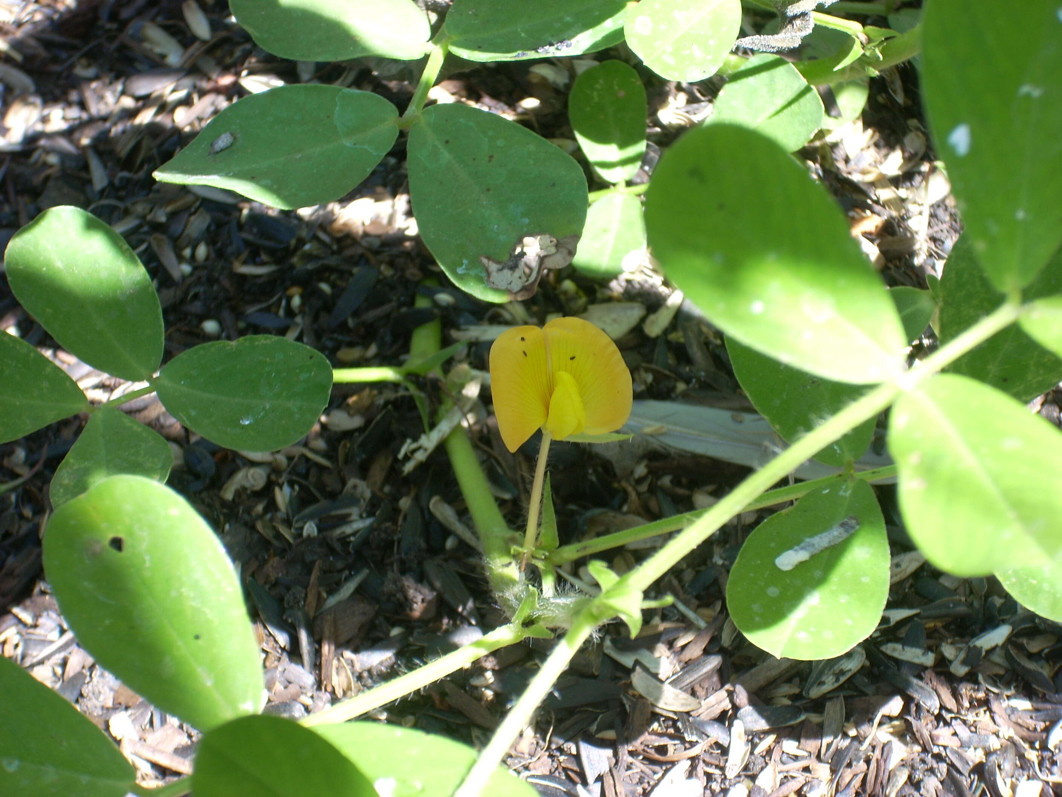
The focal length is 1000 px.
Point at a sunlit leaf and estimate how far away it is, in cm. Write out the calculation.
Pixel: (154, 599)
Edge pixels: (80, 495), (237, 714)
Size in pixels = √((237 - 80)² + (714 - 495)²) = 269 px
True size ≈ 2.5 cm
Distance from the camera = focal length · true size / size in pixels = 1000 · 2.5 / 269 = 9.3 cm
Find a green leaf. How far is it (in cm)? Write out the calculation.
Pixel: (771, 256)
Edge pixels: (667, 152), (888, 377)
Size in pixels = √((888 - 667)² + (377 - 152)²) = 315 px
True size ≈ 2.5 cm
Distance from the camera = focal length · true size / size in pixels = 1000 · 2.5 / 315 = 7.9 cm
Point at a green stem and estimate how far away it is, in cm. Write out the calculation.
Pixel: (816, 445)
Edge pixels: (628, 582), (1016, 305)
Size in pixels = √((1016 - 628)² + (582 - 305)²) = 477 px
True size ≈ 3.9 cm
Distance from the camera = focal length · true size / size in pixels = 1000 · 3.9 / 477 = 8.2 cm
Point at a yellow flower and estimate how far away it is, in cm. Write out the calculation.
Pixel: (557, 382)
Edge pixels: (491, 382), (630, 382)
Size in pixels = 630 - 491 = 139 px
True size ≈ 1.7 cm
Distance from the camera = focal length · true size / size in pixels = 1000 · 1.7 / 139 = 12.2 cm
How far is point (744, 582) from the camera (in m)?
0.114
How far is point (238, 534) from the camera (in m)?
0.158
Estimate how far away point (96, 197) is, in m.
0.179
